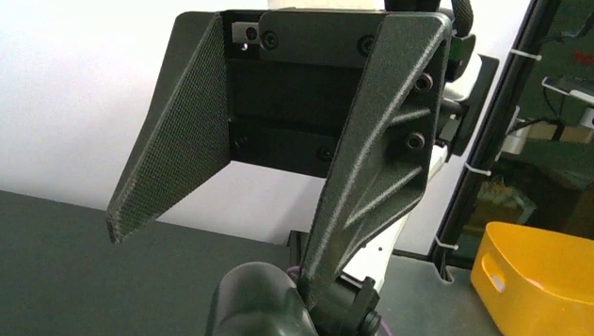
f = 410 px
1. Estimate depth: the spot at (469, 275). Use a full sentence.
The spot at (469, 275) has a depth from the camera of 32.1 in.
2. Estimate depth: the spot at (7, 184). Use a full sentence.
The spot at (7, 184) has a depth from the camera of 29.5 in.
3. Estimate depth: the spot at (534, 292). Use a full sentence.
The spot at (534, 292) has a depth from the camera of 24.3 in.
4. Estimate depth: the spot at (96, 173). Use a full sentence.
The spot at (96, 173) has a depth from the camera of 29.2 in.
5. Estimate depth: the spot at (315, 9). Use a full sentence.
The spot at (315, 9) has a depth from the camera of 6.1 in.
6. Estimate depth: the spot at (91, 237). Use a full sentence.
The spot at (91, 237) has a depth from the camera of 26.0 in.
